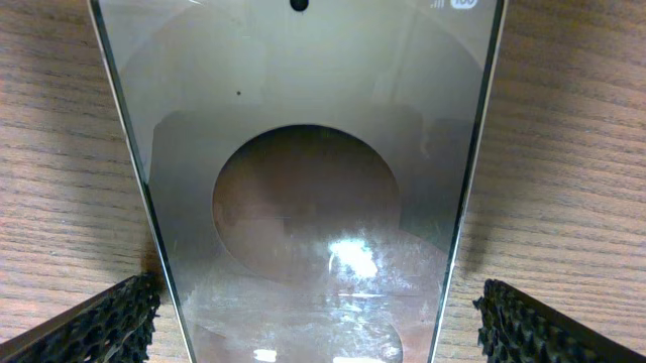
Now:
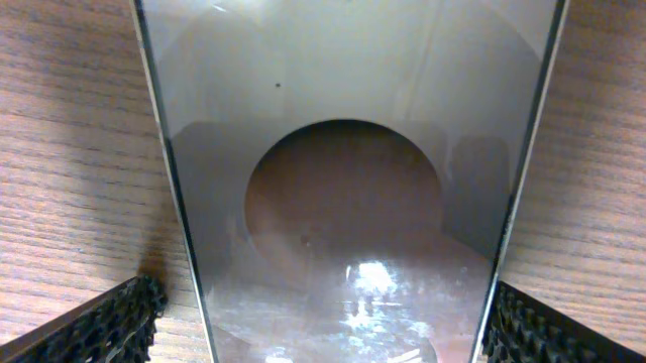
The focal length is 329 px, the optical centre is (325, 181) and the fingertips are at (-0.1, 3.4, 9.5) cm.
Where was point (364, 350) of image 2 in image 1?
[334, 339]
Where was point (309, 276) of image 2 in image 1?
[278, 271]
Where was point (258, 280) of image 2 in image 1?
[230, 277]
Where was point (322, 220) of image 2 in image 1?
[289, 219]
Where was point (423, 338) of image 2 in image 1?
[388, 325]
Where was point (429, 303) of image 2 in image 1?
[391, 293]
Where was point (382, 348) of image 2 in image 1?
[350, 336]
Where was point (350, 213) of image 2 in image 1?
[315, 211]
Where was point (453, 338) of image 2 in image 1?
[415, 324]
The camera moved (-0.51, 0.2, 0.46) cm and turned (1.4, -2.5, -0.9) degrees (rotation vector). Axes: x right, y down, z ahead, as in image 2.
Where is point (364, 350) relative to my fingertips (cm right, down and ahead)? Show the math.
In image 1: (334, 339)
Lens distortion: small
Without the rotation = (334, 339) rotated by (-1.4, 2.5, 0.9) degrees = (346, 350)
Disparity in x = 346 - 364 = -18 px
Pixels from centre = 346 - 325 = 21 px
Depth = (focal length × move right - pixels from centre × move ahead) / disparity = (329 × (-0.51) - 21 × 0.46) / (-18) = (-167.79 - 9.66) / (-18) = -177.45 / (-18) = 9.9 cm
Right of the camera = (x - centre x) × depth / focal length = (364 - 325) × 9.9 / 329 = 1.2 cm
Down from the camera = (y - centre y) × depth / focal length = (350 - 181) × 9.9 / 329 = 5.1 cm
From the fingertips = (right, down, depth) - fingertips = (1.2, 5.1, 9.9) - (-0.1, 3.4, 9.5) = (1.3, 1.7, 0.4) cm
Between the fingers? maybe
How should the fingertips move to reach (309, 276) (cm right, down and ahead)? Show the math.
In image 1: (278, 271)
Lens distortion: small
Without the rotation = (278, 271) rotated by (-1.4, 2.5, 0.9) degrees = (291, 279)
Disparity in x = 291 - 309 = -18 px
Pixels from centre = 291 - 325 = -34 px
Depth = (focal length × move right - pixels from centre × move ahead) / disparity = (329 × (-0.51) - (-34) × 0.46) / (-18) = (-167.79 - (-15.64)) / (-18) = -152.15 / (-18) = 8.5 cm
Right of the camera = (x - centre x) × depth / focal length = (309 - 325) × 8.5 / 329 = -0.4 cm
Down from the camera = (y - centre y) × depth / focal length = (276 - 181) × 8.5 / 329 = 2.5 cm
From the fingertips = (right, down, depth) - fingertips = (-0.4, 2.5, 8.5) - (-0.1, 3.4, 9.5) = (-0.3, -0.9, -1.0) cm
Between the fingers? maybe
